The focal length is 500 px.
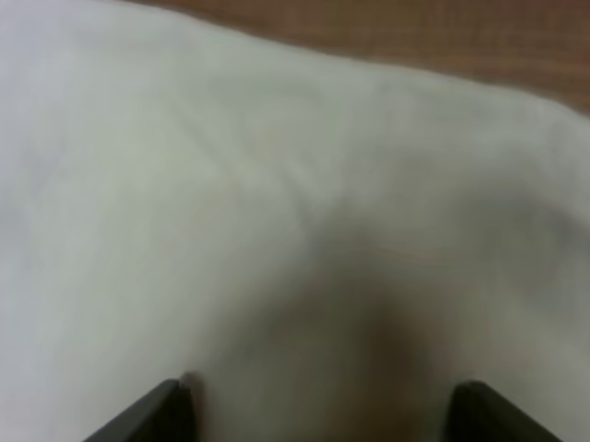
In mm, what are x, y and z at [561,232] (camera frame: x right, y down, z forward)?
(50, 2, 91)

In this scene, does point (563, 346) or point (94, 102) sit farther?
point (94, 102)

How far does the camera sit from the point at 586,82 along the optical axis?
105 mm

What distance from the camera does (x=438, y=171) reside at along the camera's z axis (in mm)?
97

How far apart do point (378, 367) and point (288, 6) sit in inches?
3.28

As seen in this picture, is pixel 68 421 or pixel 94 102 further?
pixel 94 102

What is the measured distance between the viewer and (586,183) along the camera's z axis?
0.094 m

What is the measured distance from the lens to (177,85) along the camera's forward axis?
0.376ft

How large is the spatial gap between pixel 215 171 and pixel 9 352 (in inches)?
2.22

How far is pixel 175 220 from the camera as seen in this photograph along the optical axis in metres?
0.101

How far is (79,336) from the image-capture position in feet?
0.320

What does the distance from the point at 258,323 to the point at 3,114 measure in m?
0.078

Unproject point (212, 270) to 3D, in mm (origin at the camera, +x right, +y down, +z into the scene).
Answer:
(-16, 10, 98)

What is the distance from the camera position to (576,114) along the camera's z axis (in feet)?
0.340

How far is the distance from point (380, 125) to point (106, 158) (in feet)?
0.196

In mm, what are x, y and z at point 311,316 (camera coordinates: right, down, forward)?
(3, 18, 94)

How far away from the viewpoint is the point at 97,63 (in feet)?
0.388

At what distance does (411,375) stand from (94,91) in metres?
0.092

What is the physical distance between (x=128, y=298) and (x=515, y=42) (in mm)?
99

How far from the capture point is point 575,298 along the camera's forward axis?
0.288 ft
